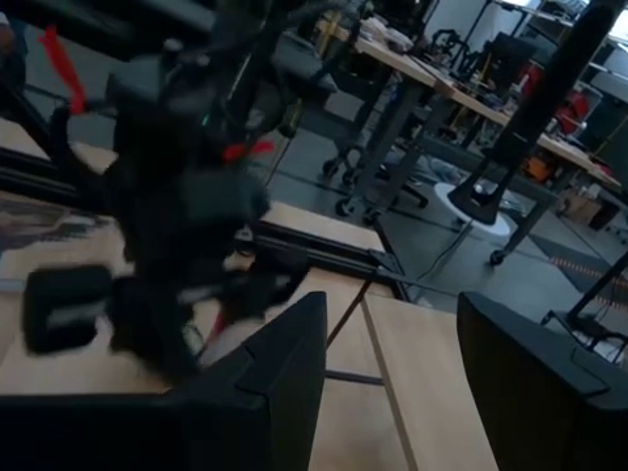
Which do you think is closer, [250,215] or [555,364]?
[555,364]

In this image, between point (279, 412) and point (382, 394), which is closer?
point (279, 412)

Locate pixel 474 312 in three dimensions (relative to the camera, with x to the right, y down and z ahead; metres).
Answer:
(0.035, 0.017, 0.091)

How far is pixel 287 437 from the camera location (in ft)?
0.22

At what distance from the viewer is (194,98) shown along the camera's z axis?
28.3cm

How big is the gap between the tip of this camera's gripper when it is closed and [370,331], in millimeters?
347

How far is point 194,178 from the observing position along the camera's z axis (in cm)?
27.3

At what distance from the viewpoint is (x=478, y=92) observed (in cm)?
281.4

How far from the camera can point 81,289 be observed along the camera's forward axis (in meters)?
0.25

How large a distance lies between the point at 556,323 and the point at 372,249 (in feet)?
7.79

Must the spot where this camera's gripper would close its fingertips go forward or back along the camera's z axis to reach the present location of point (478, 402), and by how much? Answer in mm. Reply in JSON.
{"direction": "back", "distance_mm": 18}

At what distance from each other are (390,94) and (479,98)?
0.62 m

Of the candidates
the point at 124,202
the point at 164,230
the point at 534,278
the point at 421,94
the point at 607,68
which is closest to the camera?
the point at 164,230

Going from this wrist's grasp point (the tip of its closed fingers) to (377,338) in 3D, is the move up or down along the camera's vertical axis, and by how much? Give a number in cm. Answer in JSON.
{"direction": "down", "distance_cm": 8.6}

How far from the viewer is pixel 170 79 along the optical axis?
0.29 metres

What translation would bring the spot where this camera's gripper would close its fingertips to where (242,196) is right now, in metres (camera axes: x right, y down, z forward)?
(-0.066, -0.044, 0.175)

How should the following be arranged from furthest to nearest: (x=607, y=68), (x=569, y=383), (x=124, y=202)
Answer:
1. (x=607, y=68)
2. (x=124, y=202)
3. (x=569, y=383)

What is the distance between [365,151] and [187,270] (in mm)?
2726

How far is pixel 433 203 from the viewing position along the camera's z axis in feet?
11.67

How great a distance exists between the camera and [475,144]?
112.02 inches

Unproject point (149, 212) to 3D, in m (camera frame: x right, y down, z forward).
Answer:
(-0.107, -0.015, 0.290)

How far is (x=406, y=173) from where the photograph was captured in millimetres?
2717

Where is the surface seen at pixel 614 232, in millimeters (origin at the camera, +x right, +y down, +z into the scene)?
(3860, -44, 5094)

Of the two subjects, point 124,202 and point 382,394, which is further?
point 382,394

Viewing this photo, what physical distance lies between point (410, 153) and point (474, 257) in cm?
101.6

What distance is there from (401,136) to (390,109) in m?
0.22
